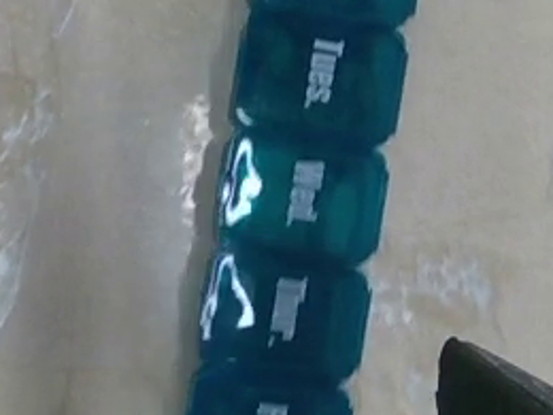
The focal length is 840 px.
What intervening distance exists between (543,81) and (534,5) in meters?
0.021

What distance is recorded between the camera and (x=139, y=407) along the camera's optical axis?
0.215m

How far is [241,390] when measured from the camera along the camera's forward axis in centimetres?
19.7

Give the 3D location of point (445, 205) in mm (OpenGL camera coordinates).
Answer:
(45, 0, -232)

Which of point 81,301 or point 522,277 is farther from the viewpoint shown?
point 522,277

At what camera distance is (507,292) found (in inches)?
9.31

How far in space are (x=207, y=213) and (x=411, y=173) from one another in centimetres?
5.6

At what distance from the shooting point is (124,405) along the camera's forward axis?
0.702ft

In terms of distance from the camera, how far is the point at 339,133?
202mm

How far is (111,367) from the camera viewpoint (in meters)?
0.213

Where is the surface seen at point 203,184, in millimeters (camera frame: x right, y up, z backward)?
(-19, 6, -218)

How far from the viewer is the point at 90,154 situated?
211 millimetres

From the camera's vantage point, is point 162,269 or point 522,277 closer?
point 162,269

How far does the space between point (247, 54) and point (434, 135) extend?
2.43 inches

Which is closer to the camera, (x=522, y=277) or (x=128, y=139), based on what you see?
(x=128, y=139)

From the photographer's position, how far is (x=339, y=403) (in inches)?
7.94

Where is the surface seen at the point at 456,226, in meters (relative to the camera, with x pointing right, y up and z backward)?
(0.048, -0.005, -0.233)

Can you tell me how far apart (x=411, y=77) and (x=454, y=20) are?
0.019 metres

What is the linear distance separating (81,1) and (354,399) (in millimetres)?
126

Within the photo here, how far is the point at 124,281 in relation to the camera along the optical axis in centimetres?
21.4
